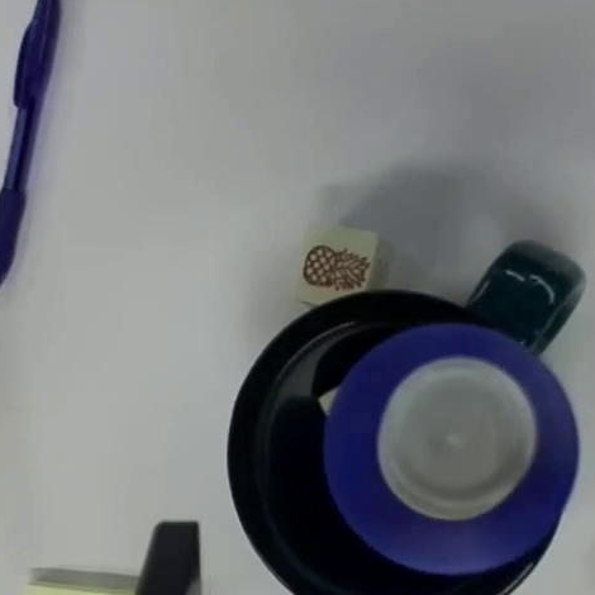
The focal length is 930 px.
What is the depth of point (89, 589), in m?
0.401
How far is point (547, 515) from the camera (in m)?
0.174
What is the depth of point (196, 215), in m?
0.393
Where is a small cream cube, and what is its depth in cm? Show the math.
Location: (346, 256)
Edges: (301, 262), (386, 275)
Size in the image = √((386 - 301)² + (275 - 262)²) = 86 px
Real size ≈ 3.2 cm
Depth = focal length · real size / size in the image = 930 · 3.2 / 86 = 34.6 cm
